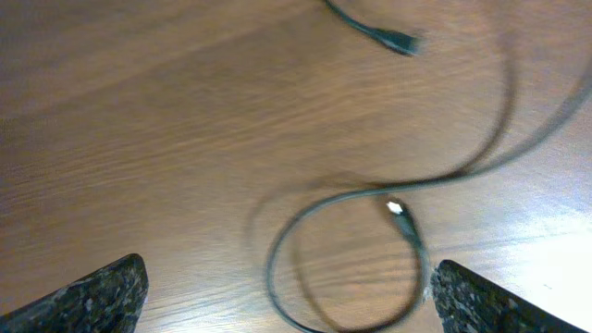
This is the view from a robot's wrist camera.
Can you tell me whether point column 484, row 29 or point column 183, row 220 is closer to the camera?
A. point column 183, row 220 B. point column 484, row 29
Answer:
B
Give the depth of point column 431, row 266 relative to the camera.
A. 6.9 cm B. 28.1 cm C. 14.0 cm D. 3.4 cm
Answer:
B
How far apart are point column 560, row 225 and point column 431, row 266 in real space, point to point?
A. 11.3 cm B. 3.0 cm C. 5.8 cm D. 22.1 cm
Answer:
A
